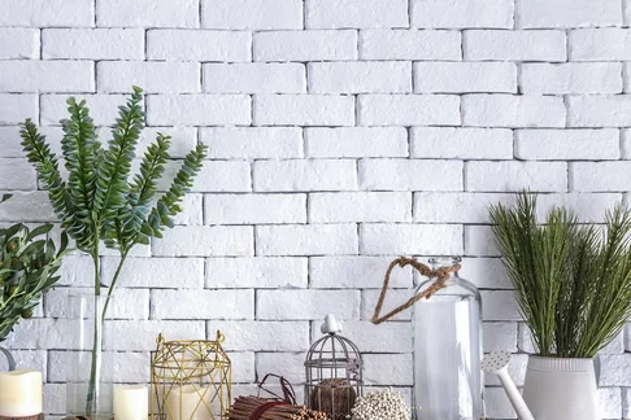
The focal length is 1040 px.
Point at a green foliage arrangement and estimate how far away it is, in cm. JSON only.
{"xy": [109, 191], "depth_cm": 167.7}
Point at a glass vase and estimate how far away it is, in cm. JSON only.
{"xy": [445, 357], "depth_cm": 164.9}
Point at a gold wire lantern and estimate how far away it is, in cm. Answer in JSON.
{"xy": [191, 394], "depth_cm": 162.8}
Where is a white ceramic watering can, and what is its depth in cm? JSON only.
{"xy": [555, 410], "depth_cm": 158.1}
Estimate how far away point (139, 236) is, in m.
1.72
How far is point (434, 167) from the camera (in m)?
1.80
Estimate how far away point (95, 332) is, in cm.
167.1
